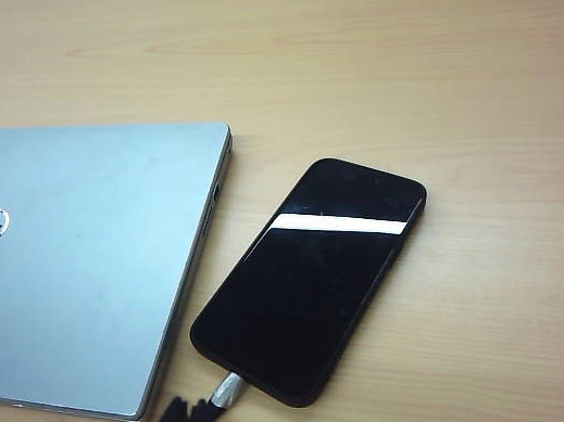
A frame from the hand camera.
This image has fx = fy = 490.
- width across the phone located at (278, 322): 7.9 cm
- the phone located at (278, 322) depth value: 27.1 cm
- Euclidean the phone located at (278, 322)–the silver Dell laptop located at (41, 259): 16.3 cm
